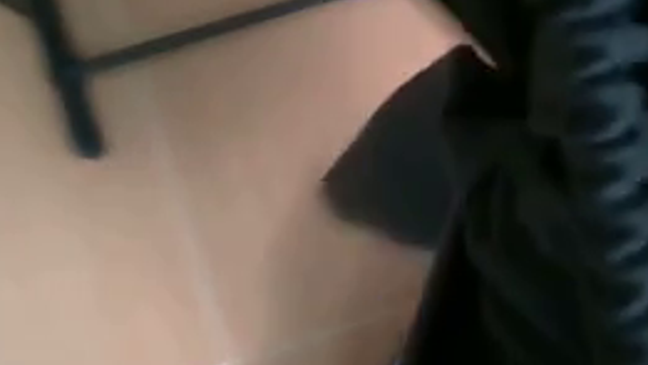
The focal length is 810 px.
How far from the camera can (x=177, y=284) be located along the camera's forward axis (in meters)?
1.231

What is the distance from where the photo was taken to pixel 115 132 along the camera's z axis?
125.5 cm

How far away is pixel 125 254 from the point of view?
124.1cm

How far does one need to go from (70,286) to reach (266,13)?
18.73 inches

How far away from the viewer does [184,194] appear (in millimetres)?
1239

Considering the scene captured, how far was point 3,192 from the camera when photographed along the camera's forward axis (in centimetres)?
126.6

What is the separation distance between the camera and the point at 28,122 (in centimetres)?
127.0

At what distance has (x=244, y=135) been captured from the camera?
1.236 m

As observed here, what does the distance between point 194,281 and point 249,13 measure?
0.394m

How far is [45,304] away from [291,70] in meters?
0.475

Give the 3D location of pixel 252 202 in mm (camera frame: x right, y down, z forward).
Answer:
(-96, 28, 1229)

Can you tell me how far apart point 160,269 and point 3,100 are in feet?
1.069

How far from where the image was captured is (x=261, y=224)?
122.5 cm

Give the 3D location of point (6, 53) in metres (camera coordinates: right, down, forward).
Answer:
(-0.438, -0.184, 1.282)

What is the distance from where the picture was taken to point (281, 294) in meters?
1.216

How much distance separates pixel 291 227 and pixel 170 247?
0.566ft

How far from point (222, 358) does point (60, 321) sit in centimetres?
22.8

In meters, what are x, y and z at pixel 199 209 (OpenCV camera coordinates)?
(-0.169, 0.039, 1.235)
